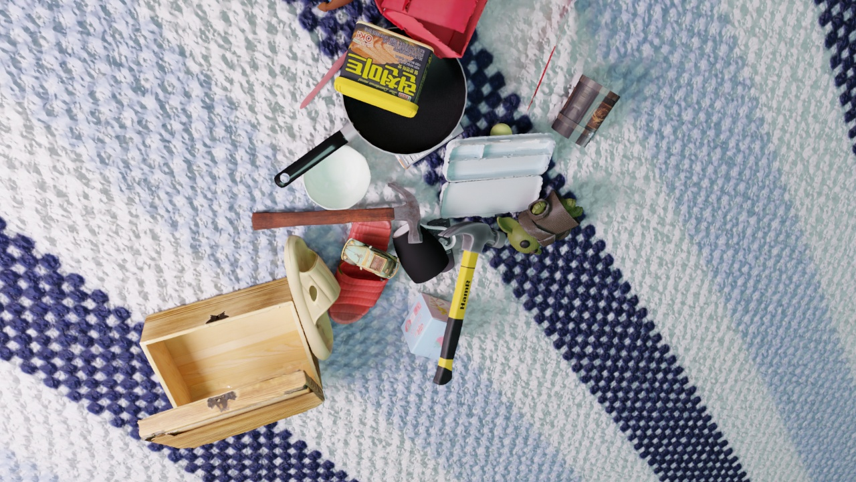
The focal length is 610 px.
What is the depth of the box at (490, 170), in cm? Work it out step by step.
Edges: (442, 169), (547, 169)
Real size ~ 19.8 cm
Apparent size = 547 - 442 = 105 px
Depth = focal length * real size / apparent size = 610 * 19.8 / 105 = 115.0 cm
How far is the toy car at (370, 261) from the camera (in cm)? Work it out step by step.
Edges: (343, 247), (397, 270)
Real size ~ 10.9 cm
Apparent size = sqrt((397 - 343)**2 + (270 - 247)**2) = 59 px
Depth = focal length * real size / apparent size = 610 * 10.9 / 59 = 112.7 cm
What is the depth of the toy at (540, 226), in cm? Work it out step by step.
Edges: (509, 242), (581, 207)
Real size ~ 15.8 cm
Apparent size = sqrt((581 - 509)**2 + (242 - 207)**2) = 80 px
Depth = focal length * real size / apparent size = 610 * 15.8 / 80 = 120.5 cm
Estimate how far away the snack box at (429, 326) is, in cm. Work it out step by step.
Edges: (431, 295), (417, 355)
Real size ~ 12.7 cm
Apparent size = sqrt((431 - 417)**2 + (355 - 295)**2) = 62 px
Depth = focal length * real size / apparent size = 610 * 12.7 / 62 = 125.0 cm
